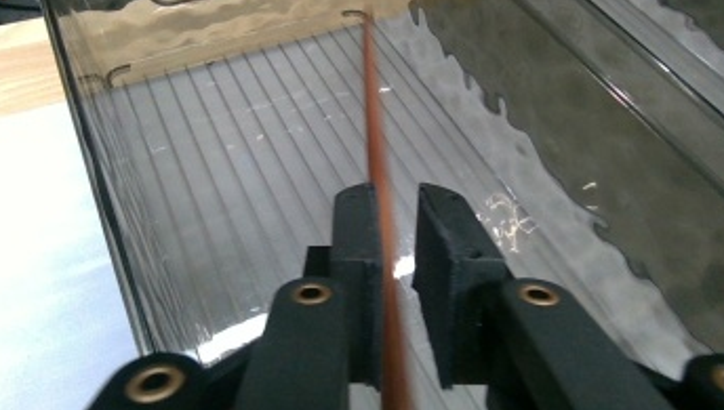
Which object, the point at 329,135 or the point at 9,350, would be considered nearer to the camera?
the point at 9,350

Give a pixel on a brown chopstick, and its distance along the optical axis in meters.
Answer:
(375, 120), 0.227 meters

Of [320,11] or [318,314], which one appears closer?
[318,314]

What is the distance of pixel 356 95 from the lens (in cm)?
23.5

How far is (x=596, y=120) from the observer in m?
0.158

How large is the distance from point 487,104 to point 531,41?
40 millimetres

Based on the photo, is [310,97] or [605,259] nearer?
[605,259]

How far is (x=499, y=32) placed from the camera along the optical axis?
18.5cm

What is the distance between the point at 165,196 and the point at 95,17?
0.089m

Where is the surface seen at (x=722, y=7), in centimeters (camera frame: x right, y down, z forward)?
(21.4, -11.7, 26.8)

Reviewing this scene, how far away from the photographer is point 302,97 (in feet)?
0.757

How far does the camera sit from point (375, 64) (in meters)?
0.248

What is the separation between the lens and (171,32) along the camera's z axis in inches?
8.89

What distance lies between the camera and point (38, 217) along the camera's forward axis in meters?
0.186

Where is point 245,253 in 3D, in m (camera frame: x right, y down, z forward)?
(-0.047, 0.020, 0.185)

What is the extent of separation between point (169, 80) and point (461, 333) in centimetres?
20.7

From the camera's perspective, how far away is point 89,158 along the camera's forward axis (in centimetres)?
11.5

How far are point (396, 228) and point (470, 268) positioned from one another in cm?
12.3
